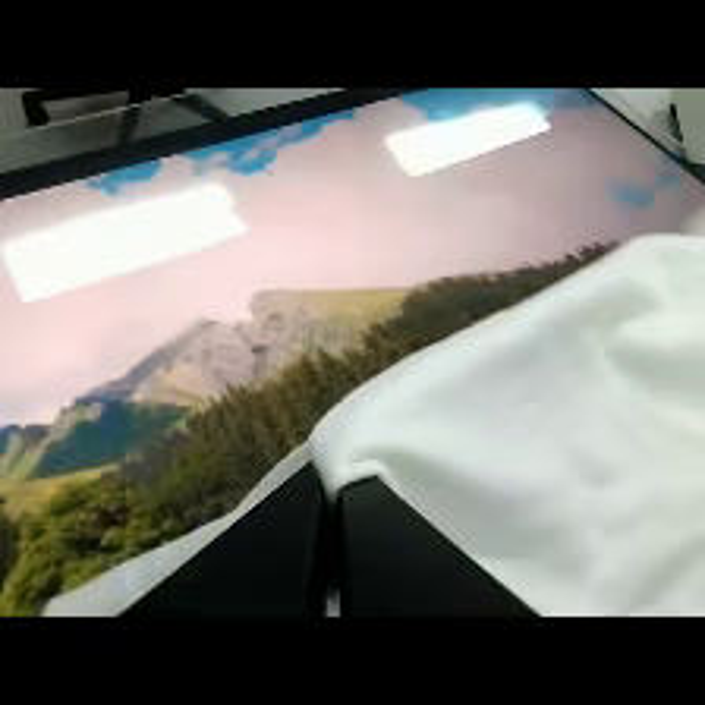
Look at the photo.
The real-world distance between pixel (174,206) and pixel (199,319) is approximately 0.188 metres.
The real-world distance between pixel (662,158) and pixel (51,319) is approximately 0.912 metres.
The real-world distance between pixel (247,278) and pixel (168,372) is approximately 0.163 metres.
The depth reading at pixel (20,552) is 0.669 metres.
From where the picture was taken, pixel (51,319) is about 0.835 metres away.
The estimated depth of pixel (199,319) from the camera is 0.860 metres.
